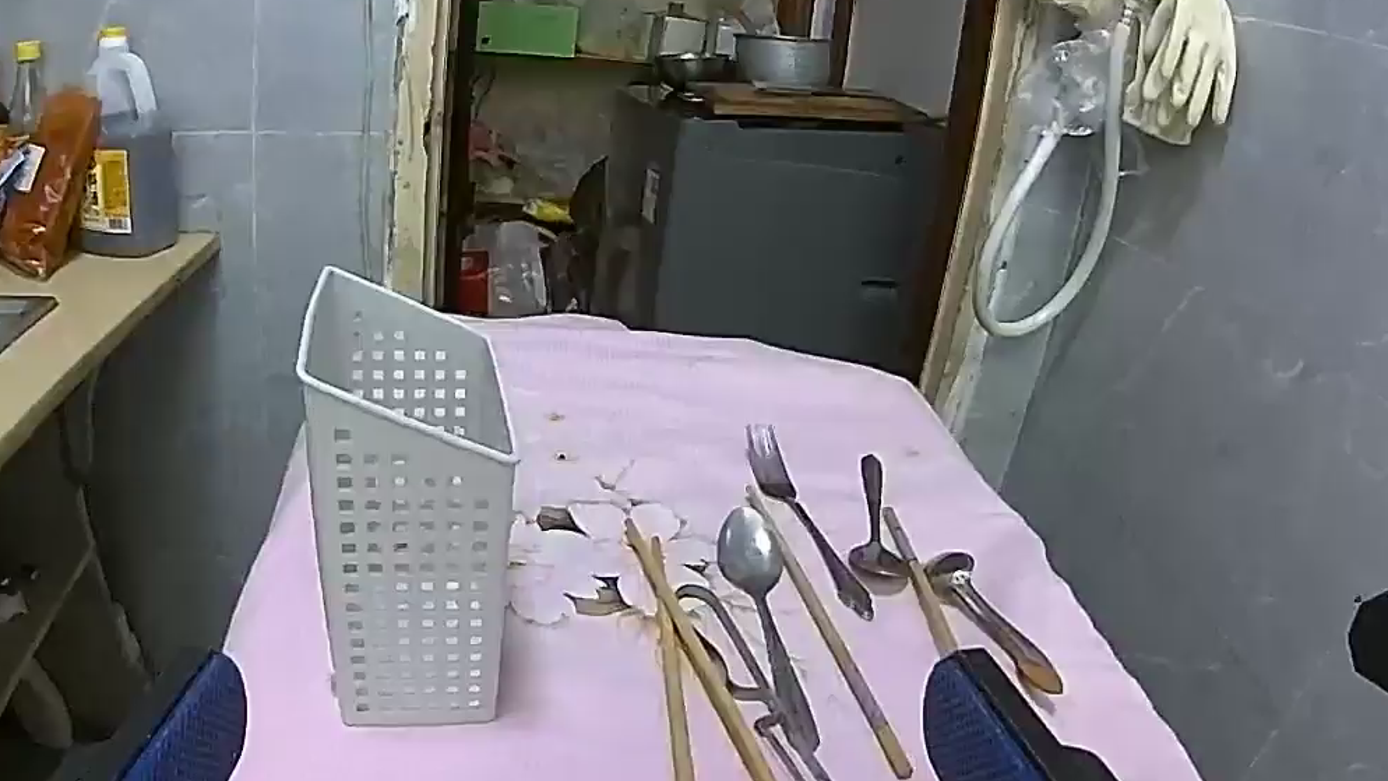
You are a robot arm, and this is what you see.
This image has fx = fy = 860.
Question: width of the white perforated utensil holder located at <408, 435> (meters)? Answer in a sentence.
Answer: The real width of the white perforated utensil holder located at <408, 435> is roughly 0.071 meters.

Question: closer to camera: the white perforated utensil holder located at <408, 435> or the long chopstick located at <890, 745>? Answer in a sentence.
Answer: In the depth comparison of the white perforated utensil holder located at <408, 435> and the long chopstick located at <890, 745>, the closer one is the white perforated utensil holder.

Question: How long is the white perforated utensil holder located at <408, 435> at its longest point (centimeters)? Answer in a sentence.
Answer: The longest visible dimension of the white perforated utensil holder located at <408, 435> is 18.8 centimeters.

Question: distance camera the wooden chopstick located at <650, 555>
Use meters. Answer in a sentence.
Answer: The distance between the lens and the wooden chopstick located at <650, 555> is 0.475 meters.

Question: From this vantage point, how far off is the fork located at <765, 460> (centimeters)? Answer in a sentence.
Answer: Looking through the camera, the fork located at <765, 460> is about 58.1 centimeters away.

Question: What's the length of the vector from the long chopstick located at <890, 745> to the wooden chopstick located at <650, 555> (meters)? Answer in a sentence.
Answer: The vector from the long chopstick located at <890, 745> to the wooden chopstick located at <650, 555> has a length of 0.173 meters.

